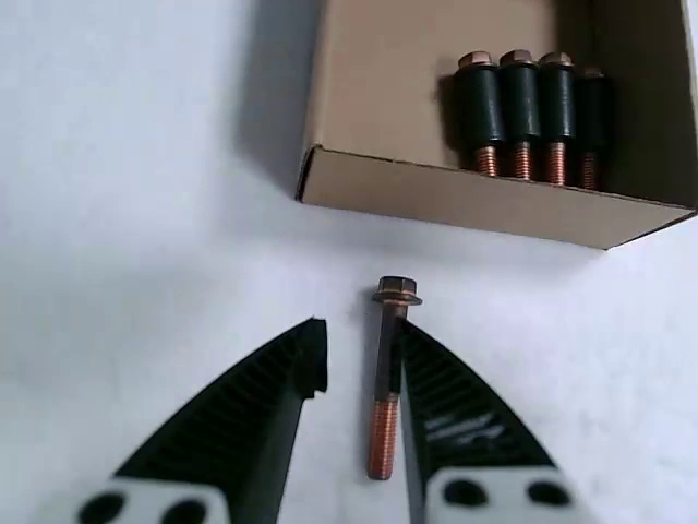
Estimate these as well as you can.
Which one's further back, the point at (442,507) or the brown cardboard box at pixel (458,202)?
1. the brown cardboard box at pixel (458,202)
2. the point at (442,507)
1
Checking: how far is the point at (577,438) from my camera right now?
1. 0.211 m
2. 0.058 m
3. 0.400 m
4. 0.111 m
1
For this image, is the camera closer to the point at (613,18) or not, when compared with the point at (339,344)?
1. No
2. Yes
1
